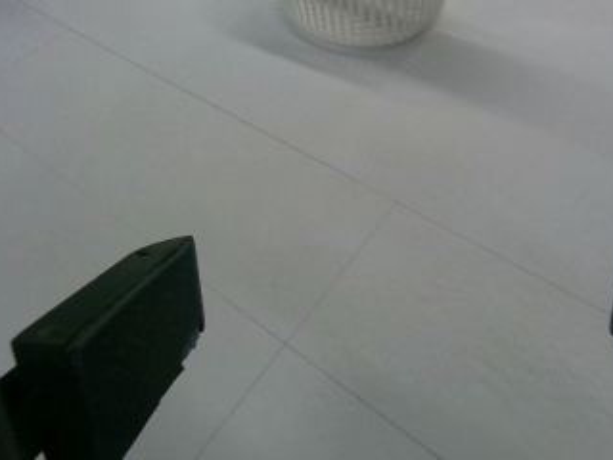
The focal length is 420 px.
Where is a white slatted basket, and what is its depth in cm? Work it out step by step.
Position in the image: (351, 23)
Opposite edges: (295, 23), (431, 23)
Size in pixels = 431 - 295 = 136 px
Actual size ~ 9.6 cm
Distance from the camera = focal length * actual size / size in pixels = 420 * 9.6 / 136 = 29.6 cm
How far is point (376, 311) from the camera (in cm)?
19.6
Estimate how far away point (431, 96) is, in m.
0.27
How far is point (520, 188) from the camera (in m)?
0.23
